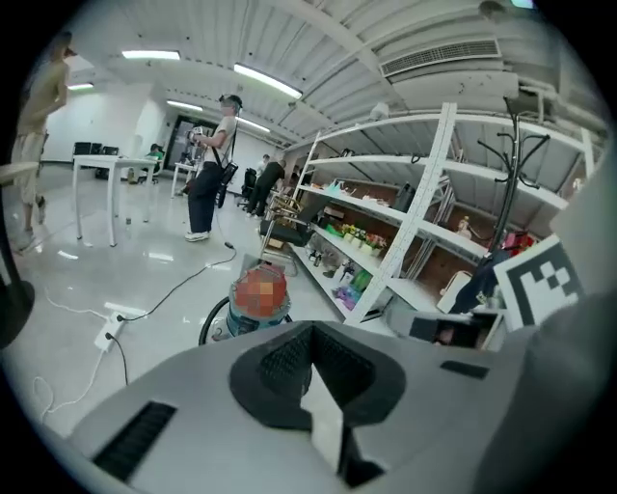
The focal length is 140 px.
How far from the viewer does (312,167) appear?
2386 millimetres

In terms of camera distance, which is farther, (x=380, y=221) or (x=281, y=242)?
(x=281, y=242)

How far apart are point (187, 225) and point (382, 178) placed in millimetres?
2692

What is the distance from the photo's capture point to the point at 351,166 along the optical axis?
5.189 ft

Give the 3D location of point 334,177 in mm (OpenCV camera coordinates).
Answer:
(411, -1361, 2549)

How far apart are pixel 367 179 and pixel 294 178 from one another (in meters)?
2.178

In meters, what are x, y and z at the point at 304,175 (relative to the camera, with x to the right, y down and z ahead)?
(-0.135, -1.276, 2.331)

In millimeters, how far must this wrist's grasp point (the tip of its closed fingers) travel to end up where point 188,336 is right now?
951

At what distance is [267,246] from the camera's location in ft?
7.019

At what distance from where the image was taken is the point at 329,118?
109.63 inches

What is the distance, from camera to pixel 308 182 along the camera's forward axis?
2.573 m

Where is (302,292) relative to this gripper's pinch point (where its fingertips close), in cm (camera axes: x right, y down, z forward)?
(-10.9, 39.4, 136.0)

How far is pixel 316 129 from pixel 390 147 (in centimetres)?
322.9

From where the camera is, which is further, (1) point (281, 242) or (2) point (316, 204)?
(1) point (281, 242)

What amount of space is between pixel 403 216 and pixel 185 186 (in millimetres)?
4335

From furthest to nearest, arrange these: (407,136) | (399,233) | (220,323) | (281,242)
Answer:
(281,242), (407,136), (399,233), (220,323)

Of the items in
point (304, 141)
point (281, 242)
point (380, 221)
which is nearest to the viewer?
point (380, 221)

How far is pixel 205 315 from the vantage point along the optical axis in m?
0.775

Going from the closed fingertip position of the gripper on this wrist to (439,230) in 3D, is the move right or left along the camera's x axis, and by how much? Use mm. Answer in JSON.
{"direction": "right", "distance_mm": 728}

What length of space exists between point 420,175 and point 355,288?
1.178 m

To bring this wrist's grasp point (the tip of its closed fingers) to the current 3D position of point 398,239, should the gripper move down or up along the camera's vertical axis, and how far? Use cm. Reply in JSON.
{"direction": "up", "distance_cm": 11.9}

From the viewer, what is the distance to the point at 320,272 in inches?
64.30

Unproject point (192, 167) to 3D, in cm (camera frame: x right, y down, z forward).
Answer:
(-254.2, -175.0, 233.5)

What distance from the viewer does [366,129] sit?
1329mm

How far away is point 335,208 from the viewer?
236.5 centimetres

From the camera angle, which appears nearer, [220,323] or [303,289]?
[220,323]

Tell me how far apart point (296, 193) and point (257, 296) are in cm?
216.3
